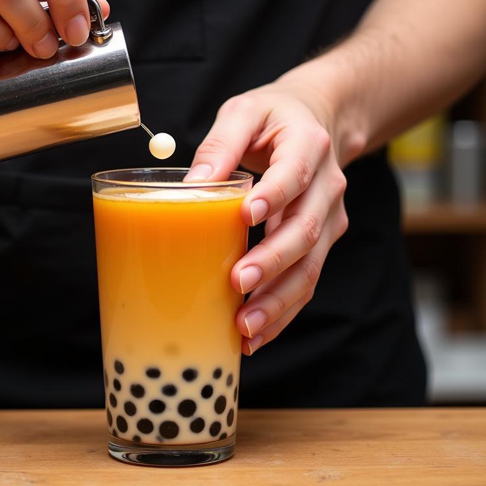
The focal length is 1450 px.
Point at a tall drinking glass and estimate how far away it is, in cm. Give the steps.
Position in the image: (168, 313)
Edges: (163, 168), (174, 463)
Span in the image = sqrt((174 - 163)^2 + (463 - 168)^2) = 295 px
Physical span ≈ 14.8 cm
Distance = focal length * physical span / span in the image = 1450 * 14.8 / 295 = 72.7 cm
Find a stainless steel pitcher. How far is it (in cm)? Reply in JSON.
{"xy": [50, 95], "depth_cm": 72.2}
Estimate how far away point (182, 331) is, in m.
0.725
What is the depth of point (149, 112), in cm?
90.5
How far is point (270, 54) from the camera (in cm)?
92.2
